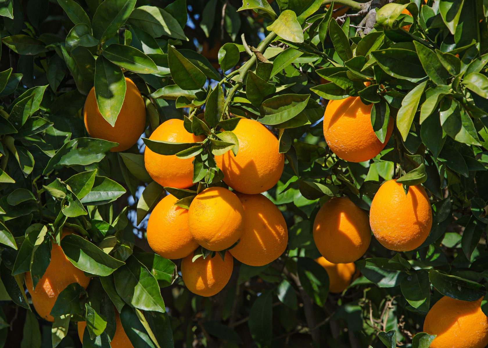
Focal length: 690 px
Question: Judging from the image, how far is the green leaf at 79,153 from the cluster of orange at 218,207?
Options: 206 mm | 315 mm
Answer: 206 mm

Question: Straight-line distance, the orange at 54,280 to the fruit stem at 247,68?
Options: 644 mm | 169 mm | 330 mm
Answer: 330 mm

Question: Estimate the distance between the camera and the orange at 54,280.
Options: 791 mm | 1273 mm
Answer: 791 mm

Question: Can you estimate how far point 129,121 is from point 75,57?
Options: 69 mm | 47 mm | 101 mm
Answer: 101 mm

Question: Give the depth of the green leaf at 79,153 relative to the camera.
Options: 339 mm | 1255 mm | 525 mm | 812 mm
Answer: 812 mm

